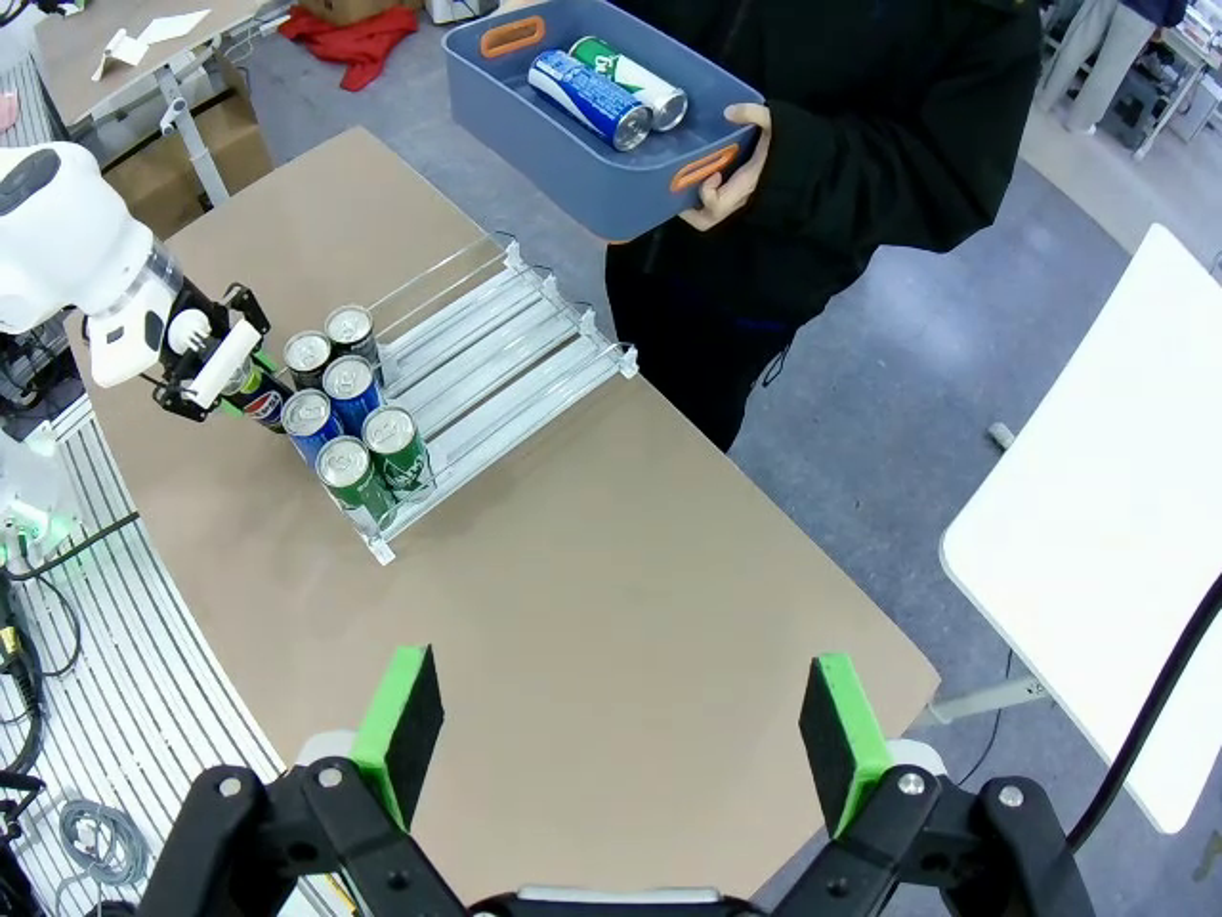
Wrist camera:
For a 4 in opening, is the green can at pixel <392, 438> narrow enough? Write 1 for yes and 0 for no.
1
